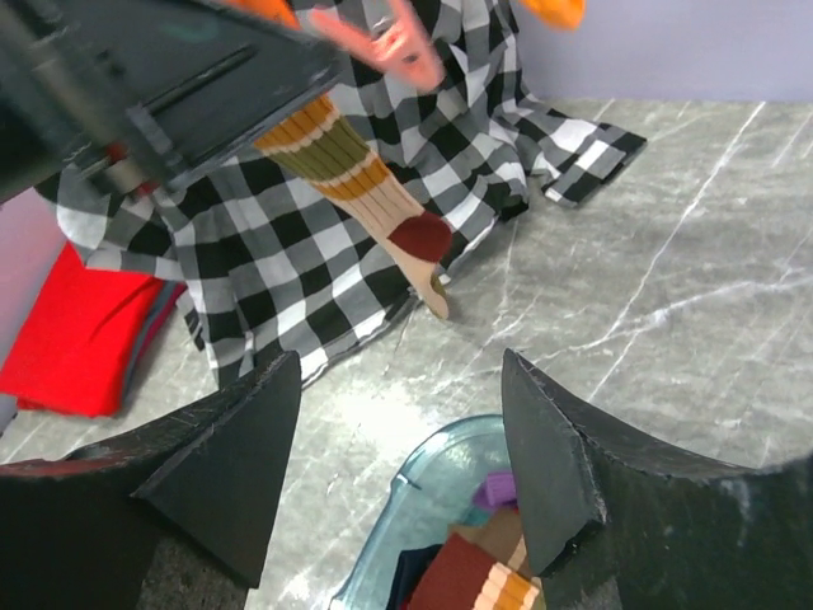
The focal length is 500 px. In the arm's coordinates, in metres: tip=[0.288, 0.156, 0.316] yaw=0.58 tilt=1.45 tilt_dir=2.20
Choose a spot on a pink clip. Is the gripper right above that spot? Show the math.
Pink clip: at (402, 51)
Spot straight below the gripper: (551, 521)
Gap right in the image ≈ 0.006 m, ignoring height (the point only appears left of the landing spot because of the viewpoint)
Gap up in the image ≈ 0.129 m
Image right, in the arm's axes = (cos(yaw), sin(yaw)) = (cos(0.58), sin(0.58)) = (0.836, 0.548)
Image up, in the arm's axes = (-sin(yaw), cos(yaw)) = (-0.548, 0.836)
Move = gap right * image right + gap up * image up = 0.006 * (0.836, 0.548) + 0.129 * (-0.548, 0.836) = (-0.066, 0.111) m
Target = tip + move = (0.288, 0.156) + (-0.066, 0.111) = (0.222, 0.267) m
Distance to move = sqrt((-0.066)^2 + 0.111^2) = 0.129 m
Lined up (within 0.02 m)? 0.129 >= 0.02, so no
